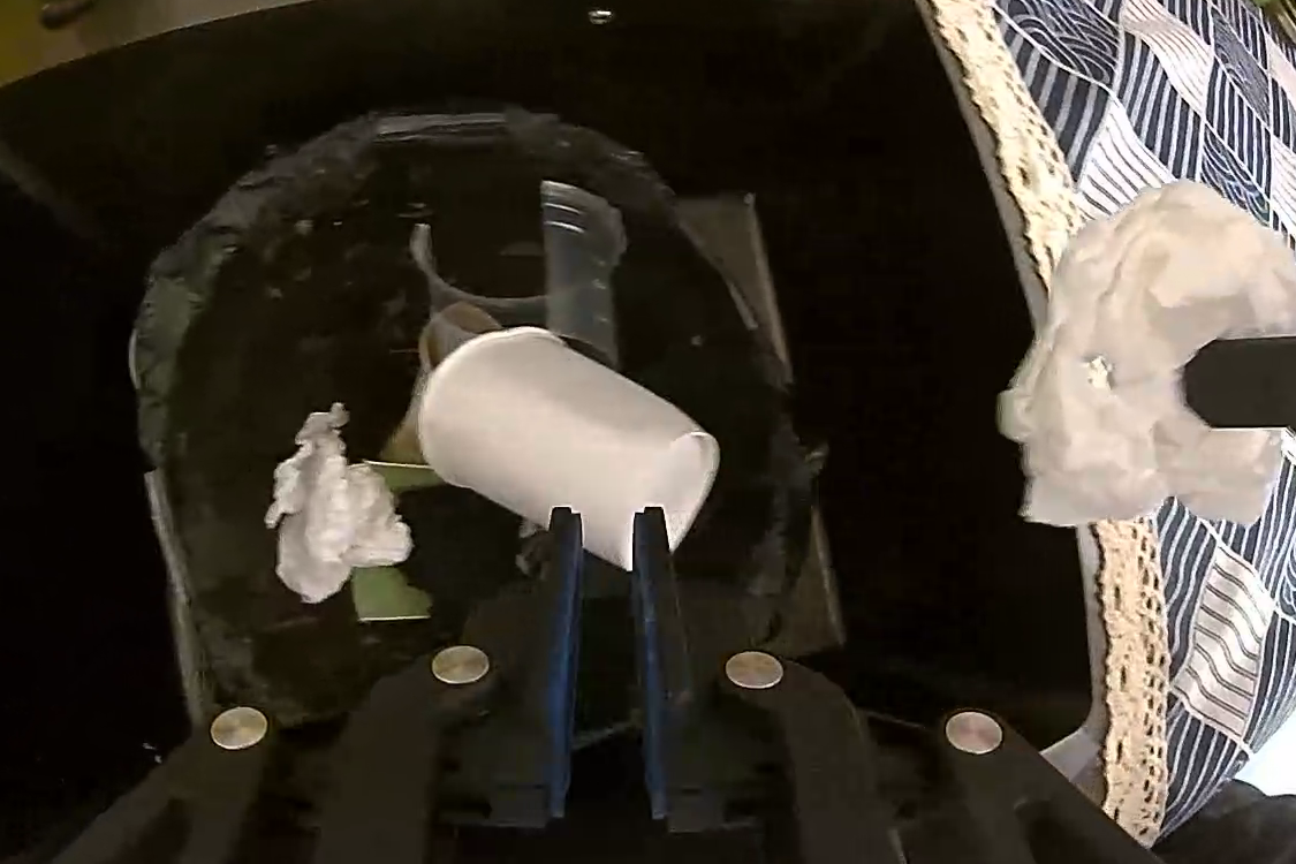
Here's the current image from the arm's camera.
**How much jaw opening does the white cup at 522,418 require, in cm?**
6.1

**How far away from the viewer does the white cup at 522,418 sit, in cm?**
24.5

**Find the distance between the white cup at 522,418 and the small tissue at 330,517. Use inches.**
3.8

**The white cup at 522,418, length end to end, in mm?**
107

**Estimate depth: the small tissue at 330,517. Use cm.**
26.7

